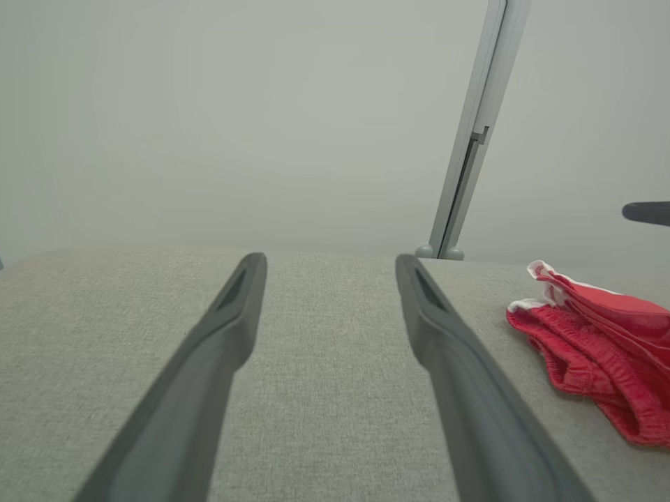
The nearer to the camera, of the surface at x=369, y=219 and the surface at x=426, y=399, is the surface at x=426, y=399.
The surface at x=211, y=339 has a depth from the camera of 7 centimeters.
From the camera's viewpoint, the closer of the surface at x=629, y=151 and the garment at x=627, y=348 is the garment at x=627, y=348.
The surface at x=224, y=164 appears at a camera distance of 66 centimeters.
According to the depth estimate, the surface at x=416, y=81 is 60 centimeters from the camera.
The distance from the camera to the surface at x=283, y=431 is 21 centimeters.
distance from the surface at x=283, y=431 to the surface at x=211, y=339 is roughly 17 centimeters
